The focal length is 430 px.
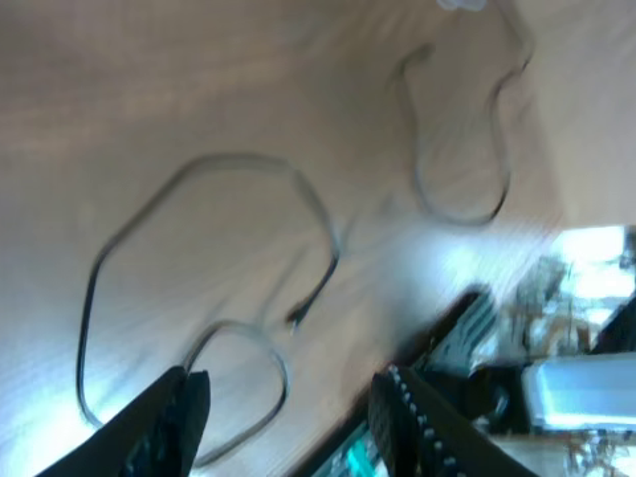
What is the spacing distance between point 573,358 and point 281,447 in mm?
297

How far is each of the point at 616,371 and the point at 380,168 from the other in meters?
0.323

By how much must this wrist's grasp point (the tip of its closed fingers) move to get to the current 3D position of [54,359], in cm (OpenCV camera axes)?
(-19.7, 6.0, 22.4)

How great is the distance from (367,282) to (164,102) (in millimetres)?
308

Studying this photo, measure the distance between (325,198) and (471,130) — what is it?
329 mm

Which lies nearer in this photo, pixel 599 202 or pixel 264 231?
pixel 264 231

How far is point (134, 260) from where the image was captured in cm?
36.2

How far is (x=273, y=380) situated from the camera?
1.453ft

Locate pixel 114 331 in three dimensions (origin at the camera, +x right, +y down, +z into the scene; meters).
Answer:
(-0.170, 0.078, 0.348)

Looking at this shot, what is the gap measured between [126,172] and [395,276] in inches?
13.90

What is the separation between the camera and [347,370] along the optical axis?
0.508m

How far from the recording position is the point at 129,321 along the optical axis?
0.356m

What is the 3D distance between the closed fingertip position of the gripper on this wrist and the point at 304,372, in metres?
0.390

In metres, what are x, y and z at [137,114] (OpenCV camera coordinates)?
(-0.160, -0.109, 0.369)

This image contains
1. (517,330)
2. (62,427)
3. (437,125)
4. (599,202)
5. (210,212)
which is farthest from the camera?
(517,330)

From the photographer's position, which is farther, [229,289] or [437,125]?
[437,125]

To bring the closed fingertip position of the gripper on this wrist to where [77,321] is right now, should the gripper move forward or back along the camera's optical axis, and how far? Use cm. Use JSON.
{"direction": "forward", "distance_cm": 23.6}

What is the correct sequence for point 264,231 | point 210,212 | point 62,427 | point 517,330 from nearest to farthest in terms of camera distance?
point 62,427, point 210,212, point 264,231, point 517,330

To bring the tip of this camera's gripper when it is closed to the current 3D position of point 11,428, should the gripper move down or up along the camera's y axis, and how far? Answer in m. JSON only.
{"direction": "down", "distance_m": 0.106}

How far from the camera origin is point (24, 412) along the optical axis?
0.305 m

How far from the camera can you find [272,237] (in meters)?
0.452

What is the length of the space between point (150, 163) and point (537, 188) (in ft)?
2.349

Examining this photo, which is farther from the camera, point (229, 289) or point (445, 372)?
point (445, 372)

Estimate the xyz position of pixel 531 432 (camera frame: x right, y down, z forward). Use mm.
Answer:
(207, 189, 430)

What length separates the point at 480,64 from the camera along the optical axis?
0.728 m

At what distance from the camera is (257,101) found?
17.70 inches

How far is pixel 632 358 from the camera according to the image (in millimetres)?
378
